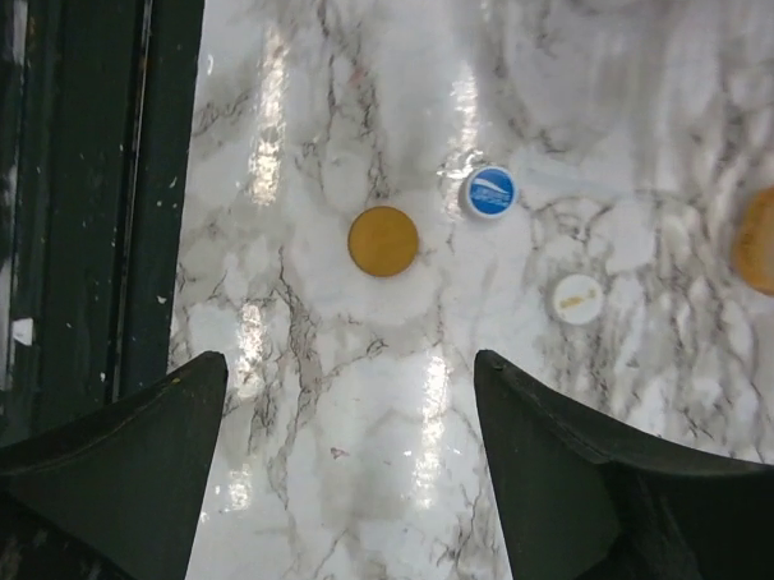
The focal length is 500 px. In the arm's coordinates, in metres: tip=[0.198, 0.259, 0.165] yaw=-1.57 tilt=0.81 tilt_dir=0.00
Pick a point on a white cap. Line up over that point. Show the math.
White cap: at (576, 300)
Spot straight below the gripper: (358, 316)
Offset right in the picture ≈ 0.122 m
Offset up in the picture ≈ 0.009 m
Picture right, in the arm's axes = (cos(yaw), sin(yaw)) = (cos(-1.57), sin(-1.57)) = (0.001, -1.000)
Picture up, in the arm's axes = (-sin(yaw), cos(yaw)) = (1.000, 0.001)
Move = offset right * picture right + offset up * picture up = 0.122 * (0.001, -1.000) + 0.009 * (1.000, 0.001) = (0.009, -0.122) m
Target = tip + move = (0.198, 0.259) + (0.009, -0.122) = (0.207, 0.137) m
Length of the move = sqrt(0.009^2 + (-0.122)^2) = 0.122 m
Already lined up (within 0.02 m)? 0.122 >= 0.02, so no
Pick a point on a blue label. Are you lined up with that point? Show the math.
Blue label: at (491, 192)
Spot straight below the gripper: (358, 316)
Offset right in the picture ≈ 0.073 m
Offset up in the picture ≈ 0.069 m
Picture right, in the arm's axes = (cos(yaw), sin(yaw)) = (cos(-1.57), sin(-1.57)) = (0.001, -1.000)
Picture up, in the arm's axes = (-sin(yaw), cos(yaw)) = (1.000, 0.001)
Move = offset right * picture right + offset up * picture up = 0.073 * (0.001, -1.000) + 0.069 * (1.000, 0.001) = (0.069, -0.073) m
Target = tip + move = (0.198, 0.259) + (0.069, -0.073) = (0.267, 0.186) m
Length of the move = sqrt(0.069^2 + (-0.073)^2) = 0.100 m
Lined up (within 0.02 m)? 0.100 >= 0.02, so no
